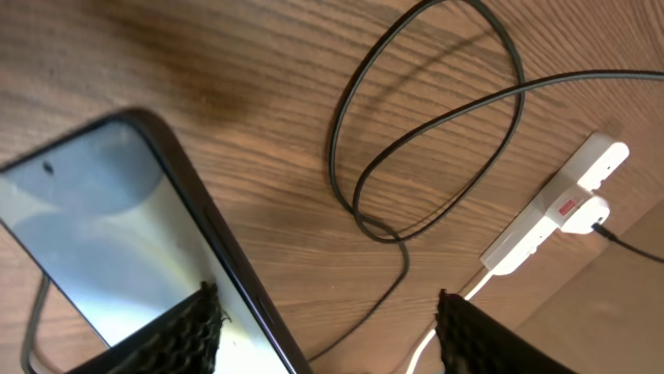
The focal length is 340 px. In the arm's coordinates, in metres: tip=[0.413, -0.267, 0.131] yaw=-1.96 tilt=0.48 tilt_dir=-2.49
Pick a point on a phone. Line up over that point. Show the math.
Phone: pixel (111, 217)
Where the gripper would land: (233, 104)
Gap right in the image: about -0.047 m
Gap up in the image: about 0.026 m, after correcting for the viewing angle (in raw pixels, the point is below the landing spot)
Image right, in the arm's axes = (cos(yaw), sin(yaw)) = (cos(-1.96), sin(-1.96)) = (-0.379, -0.925)
Image up, in the arm's axes = (-sin(yaw), cos(yaw)) = (0.925, -0.379)
Move = gap right * image right + gap up * image up = -0.047 * (-0.379, -0.925) + 0.026 * (0.925, -0.379) = (0.042, 0.034) m
Goal = tip + move = (0.413, -0.267) + (0.042, 0.034) = (0.455, -0.233) m
Length of the move = sqrt(0.042^2 + 0.034^2) = 0.054 m
Lined up before moving (within 0.02 m)? 0.054 >= 0.02, so no
